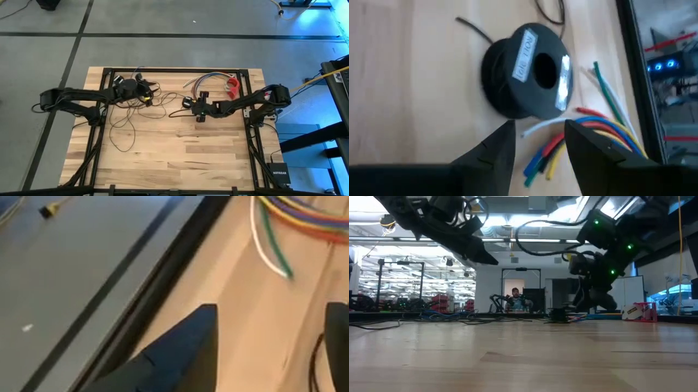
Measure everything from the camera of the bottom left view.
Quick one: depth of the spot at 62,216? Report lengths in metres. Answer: Roughly 2.63 meters
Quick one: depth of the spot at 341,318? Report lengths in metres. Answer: Roughly 0.09 meters
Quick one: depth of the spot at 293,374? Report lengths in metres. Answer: Roughly 0.28 meters
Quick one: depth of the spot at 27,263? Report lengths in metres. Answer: Roughly 2.38 meters
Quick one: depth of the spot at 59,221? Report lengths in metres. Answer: Roughly 2.60 meters
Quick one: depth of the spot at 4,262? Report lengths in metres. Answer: Roughly 2.51 meters
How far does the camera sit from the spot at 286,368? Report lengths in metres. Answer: Roughly 0.29 meters
